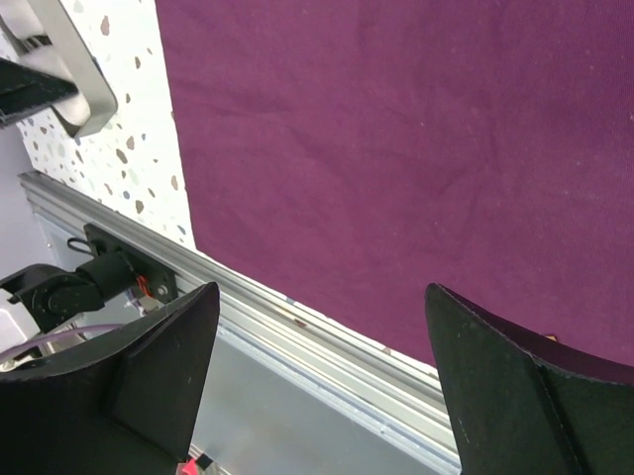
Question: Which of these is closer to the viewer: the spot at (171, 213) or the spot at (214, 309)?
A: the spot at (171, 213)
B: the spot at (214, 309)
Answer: B: the spot at (214, 309)

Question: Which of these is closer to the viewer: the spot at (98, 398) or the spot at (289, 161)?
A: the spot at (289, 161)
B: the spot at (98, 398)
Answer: B: the spot at (98, 398)

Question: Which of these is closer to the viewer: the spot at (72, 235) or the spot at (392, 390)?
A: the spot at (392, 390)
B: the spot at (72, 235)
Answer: A: the spot at (392, 390)

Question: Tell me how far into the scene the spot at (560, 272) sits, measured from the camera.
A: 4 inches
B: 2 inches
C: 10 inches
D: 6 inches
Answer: C: 10 inches

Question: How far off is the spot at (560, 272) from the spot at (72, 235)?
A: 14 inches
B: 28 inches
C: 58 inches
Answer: B: 28 inches

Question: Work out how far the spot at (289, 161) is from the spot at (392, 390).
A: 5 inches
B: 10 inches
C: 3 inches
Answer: B: 10 inches

